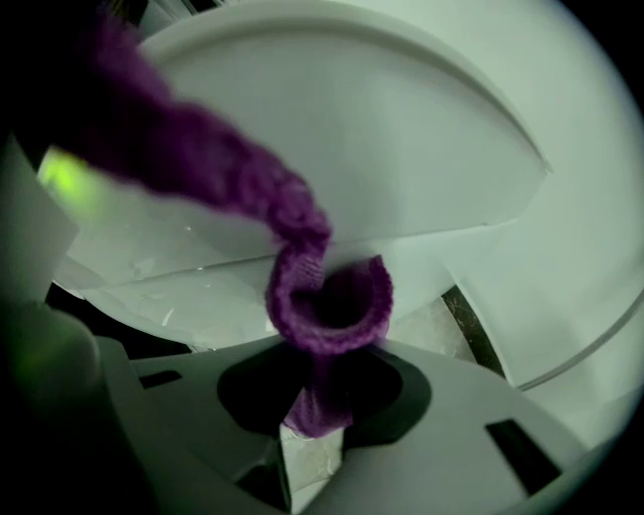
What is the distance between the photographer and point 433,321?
0.451m

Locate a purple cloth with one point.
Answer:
(327, 301)
